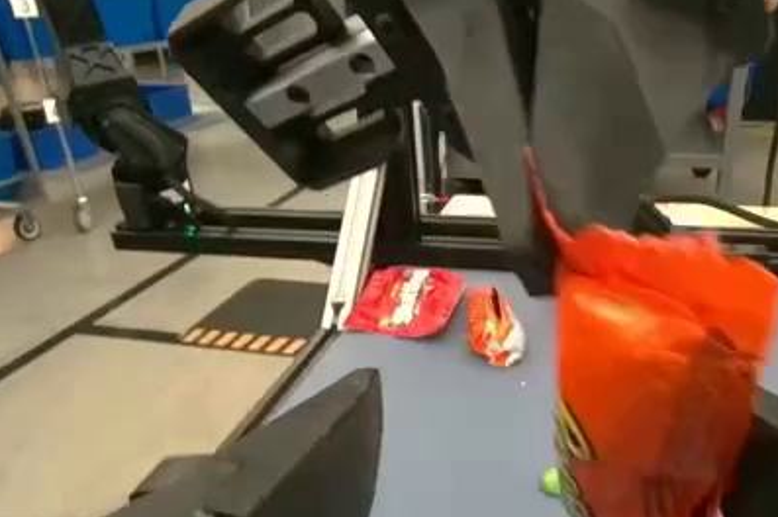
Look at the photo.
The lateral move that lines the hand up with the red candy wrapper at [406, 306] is 7 cm to the left.
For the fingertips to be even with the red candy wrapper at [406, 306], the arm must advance 31 cm.
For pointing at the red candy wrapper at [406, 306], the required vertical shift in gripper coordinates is down.
